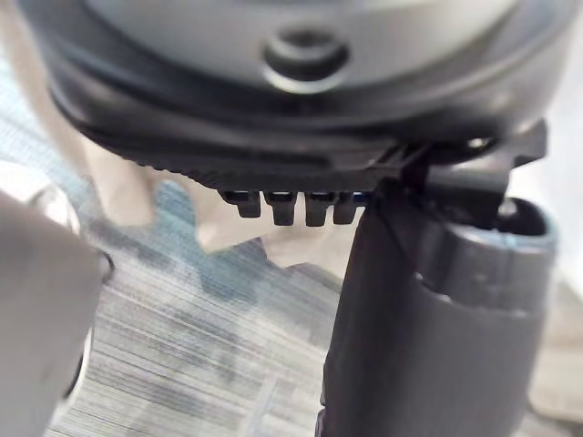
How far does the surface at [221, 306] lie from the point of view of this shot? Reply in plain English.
The z-distance from the camera to the surface at [221, 306] is 24.1 inches.
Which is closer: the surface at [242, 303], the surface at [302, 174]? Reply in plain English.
In the depth comparison of the surface at [242, 303] and the surface at [302, 174], the closer one is the surface at [302, 174].
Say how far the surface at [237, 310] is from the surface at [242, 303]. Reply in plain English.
A straight line from the surface at [237, 310] to the surface at [242, 303] would be 0.8 inches long.
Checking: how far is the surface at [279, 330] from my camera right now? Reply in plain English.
The surface at [279, 330] appears at a camera distance of 25.7 inches.
